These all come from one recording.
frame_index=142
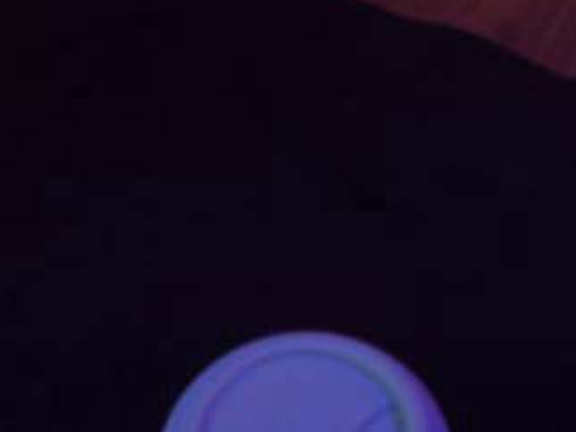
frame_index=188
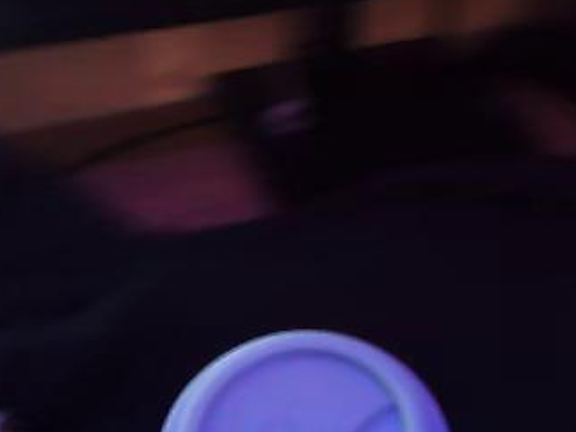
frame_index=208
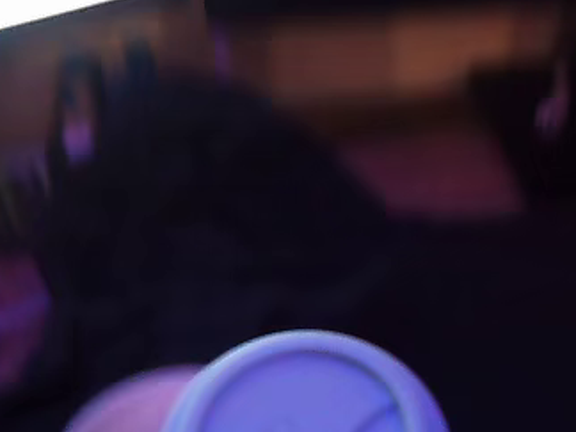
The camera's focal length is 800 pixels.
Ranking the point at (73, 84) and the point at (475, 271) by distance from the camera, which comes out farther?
The point at (73, 84).
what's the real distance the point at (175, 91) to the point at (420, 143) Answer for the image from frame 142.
Just about 2.6 inches.
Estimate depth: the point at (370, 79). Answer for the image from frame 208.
Maybe 24.2 inches.
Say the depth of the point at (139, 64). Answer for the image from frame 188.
23.9 inches, roughly.
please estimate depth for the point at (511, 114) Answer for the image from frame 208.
It's roughly 22.2 inches from the lens.
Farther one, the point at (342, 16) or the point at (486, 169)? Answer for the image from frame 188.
The farther one is the point at (342, 16).
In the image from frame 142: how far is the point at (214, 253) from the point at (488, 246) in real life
Approximately 2.5 inches.
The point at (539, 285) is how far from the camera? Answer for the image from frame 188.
16.7 inches from the camera.
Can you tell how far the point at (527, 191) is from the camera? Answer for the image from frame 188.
Its depth is about 18.9 inches.
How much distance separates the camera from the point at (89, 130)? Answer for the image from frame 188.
The camera is 23.1 inches from the point at (89, 130).
